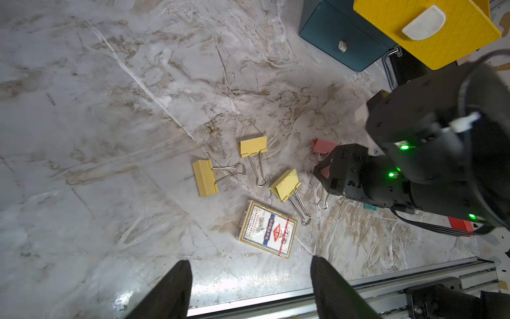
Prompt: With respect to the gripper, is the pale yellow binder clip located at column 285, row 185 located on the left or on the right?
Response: right

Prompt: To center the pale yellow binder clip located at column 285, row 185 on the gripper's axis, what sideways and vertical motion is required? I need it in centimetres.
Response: 5.8 right, 7.7 down

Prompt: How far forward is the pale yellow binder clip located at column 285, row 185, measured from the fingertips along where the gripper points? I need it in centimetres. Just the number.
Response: 19.4

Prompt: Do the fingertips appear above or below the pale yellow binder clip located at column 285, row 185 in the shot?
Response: below

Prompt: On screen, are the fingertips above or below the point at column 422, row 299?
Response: above

